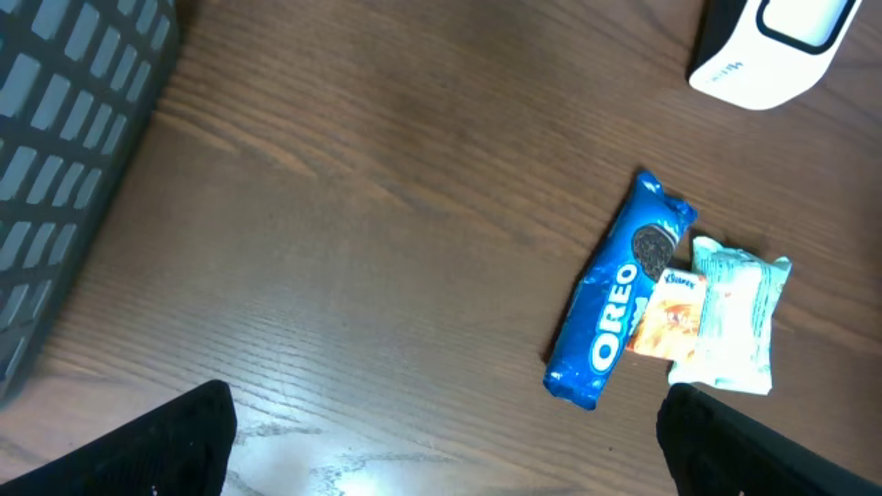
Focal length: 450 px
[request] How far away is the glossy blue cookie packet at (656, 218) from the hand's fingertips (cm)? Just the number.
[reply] 31.8
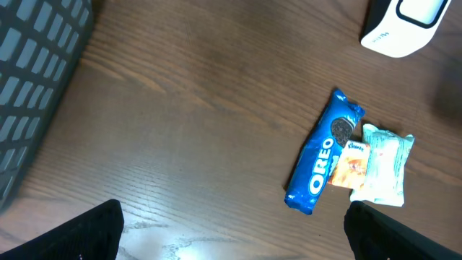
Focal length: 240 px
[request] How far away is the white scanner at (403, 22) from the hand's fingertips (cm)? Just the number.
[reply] 40.0
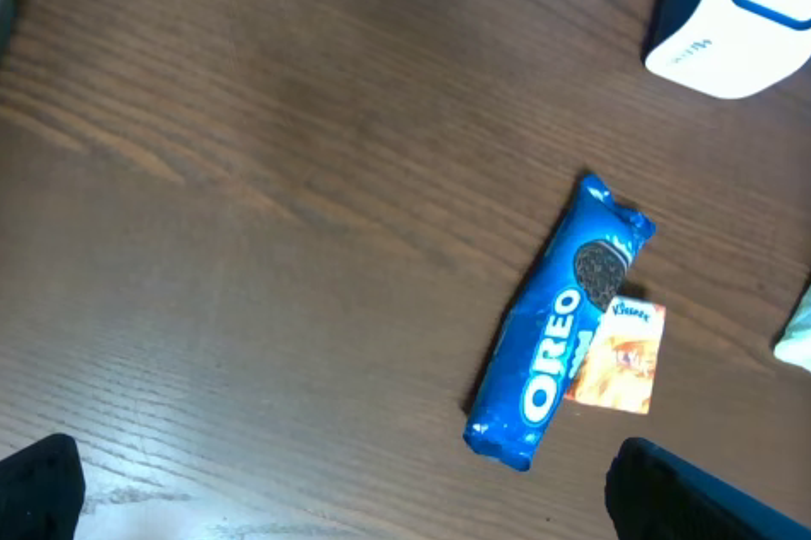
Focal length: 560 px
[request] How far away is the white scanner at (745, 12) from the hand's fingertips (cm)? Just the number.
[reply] 40.0
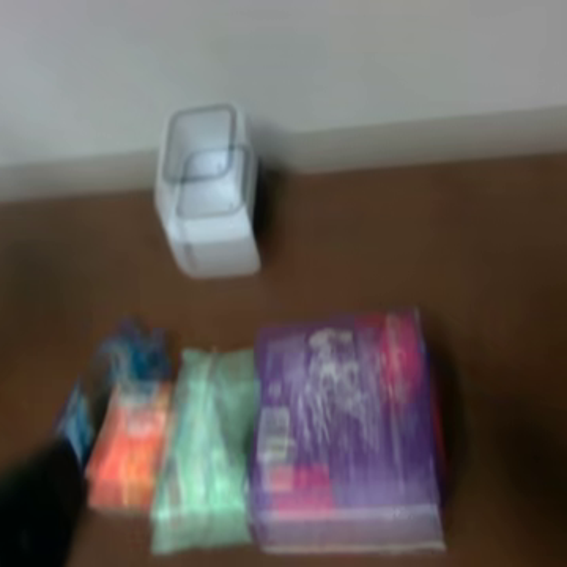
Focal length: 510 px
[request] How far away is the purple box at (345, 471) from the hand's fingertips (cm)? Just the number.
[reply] 20.8
